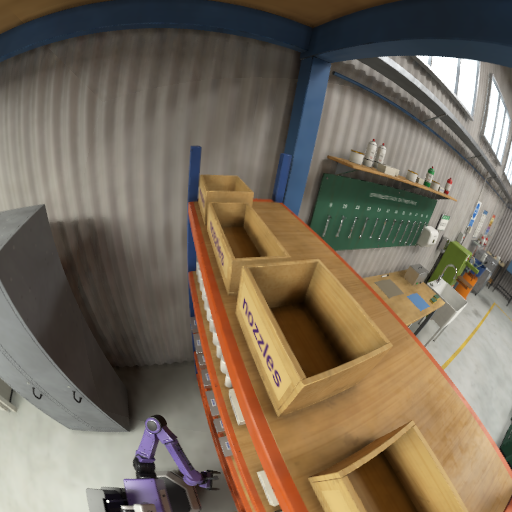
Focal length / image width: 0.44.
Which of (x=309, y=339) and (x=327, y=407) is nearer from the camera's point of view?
(x=327, y=407)

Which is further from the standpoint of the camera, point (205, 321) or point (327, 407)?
point (205, 321)

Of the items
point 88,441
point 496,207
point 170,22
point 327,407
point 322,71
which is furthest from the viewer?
point 496,207

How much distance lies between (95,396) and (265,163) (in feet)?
5.761

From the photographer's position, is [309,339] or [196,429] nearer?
[309,339]

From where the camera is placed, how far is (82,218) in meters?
1.023

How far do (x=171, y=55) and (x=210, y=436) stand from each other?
2.590 meters

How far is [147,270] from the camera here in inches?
53.71

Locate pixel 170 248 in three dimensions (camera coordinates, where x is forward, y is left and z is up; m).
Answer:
(1.350, 0.533, 0.047)

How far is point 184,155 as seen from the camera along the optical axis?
105.8 cm

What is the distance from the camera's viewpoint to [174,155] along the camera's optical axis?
105.2 centimetres

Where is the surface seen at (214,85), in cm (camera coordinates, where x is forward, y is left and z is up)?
(89.7, 20.6, 84.8)

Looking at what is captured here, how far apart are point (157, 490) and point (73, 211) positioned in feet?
4.979

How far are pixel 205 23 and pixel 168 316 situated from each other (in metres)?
1.893

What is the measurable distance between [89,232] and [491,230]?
8383 mm

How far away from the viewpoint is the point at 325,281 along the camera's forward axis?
1.443ft

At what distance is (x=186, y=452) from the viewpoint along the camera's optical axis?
51.35 inches

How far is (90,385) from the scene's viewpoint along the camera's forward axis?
0.933 m

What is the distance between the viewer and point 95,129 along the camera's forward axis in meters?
0.812

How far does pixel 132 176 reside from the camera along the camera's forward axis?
102.9cm

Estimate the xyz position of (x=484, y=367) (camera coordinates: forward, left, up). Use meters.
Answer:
(2.105, -3.893, -1.900)

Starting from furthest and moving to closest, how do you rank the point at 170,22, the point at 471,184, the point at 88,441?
the point at 471,184
the point at 88,441
the point at 170,22

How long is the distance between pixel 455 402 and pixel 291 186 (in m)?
1.186
